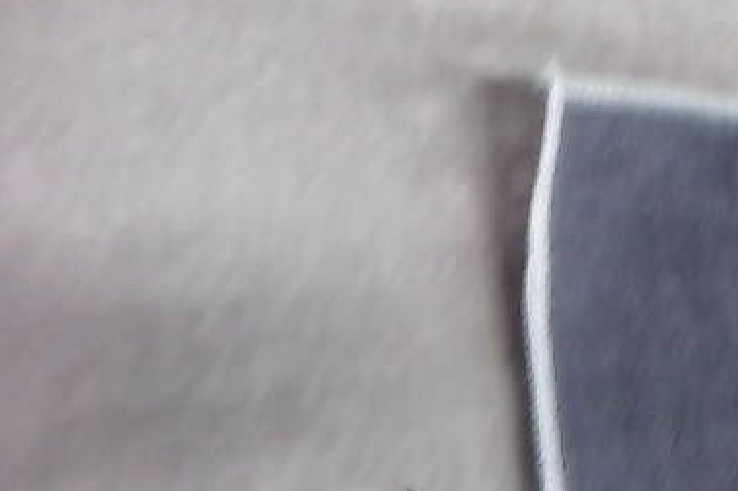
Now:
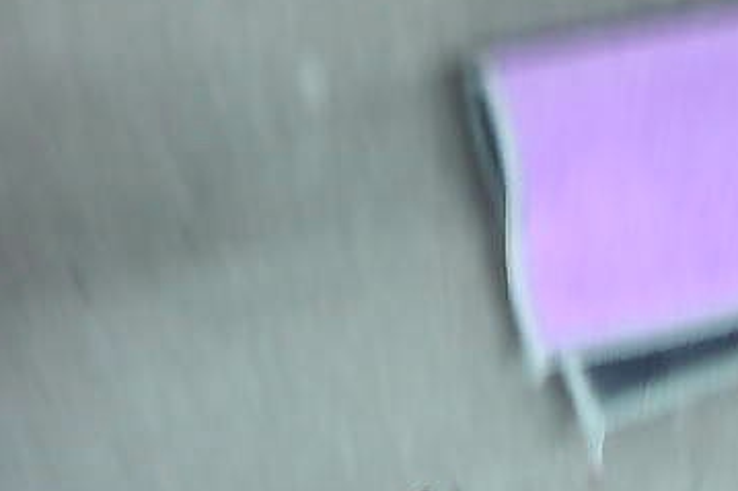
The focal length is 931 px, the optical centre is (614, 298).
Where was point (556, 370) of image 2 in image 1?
out of view
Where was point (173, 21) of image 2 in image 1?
[200, 432]
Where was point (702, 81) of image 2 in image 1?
out of view
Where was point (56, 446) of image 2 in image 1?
out of view
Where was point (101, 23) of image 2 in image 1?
[104, 431]
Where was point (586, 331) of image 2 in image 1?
out of view
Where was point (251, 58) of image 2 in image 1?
[291, 485]
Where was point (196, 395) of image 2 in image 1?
out of view
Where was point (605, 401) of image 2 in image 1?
out of view
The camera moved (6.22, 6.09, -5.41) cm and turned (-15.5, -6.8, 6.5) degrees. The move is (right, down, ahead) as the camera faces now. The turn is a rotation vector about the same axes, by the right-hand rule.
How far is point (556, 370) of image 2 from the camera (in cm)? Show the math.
Match in image 1: out of view, so can't triangulate
Depth: about 30.2 cm
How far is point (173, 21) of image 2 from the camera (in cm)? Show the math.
Match in image 1: (200, 432)
Lens distortion: small
With the camera's turn undone = (200, 432) rotated by (15.5, 6.8, -6.5) degrees = (332, 216)
Shift in y = 216 - 21 = 195 px
Pixels from centre = 216 - 298 = -82 px
Depth = (focal length * move down - pixels from centre * move ahead) / shift = (931 * 6.09 - (-82) * (-5.41)) / 195 = (5669.79 - 443.62) / 195 = 5226.17 / 195 = 26.8 cm
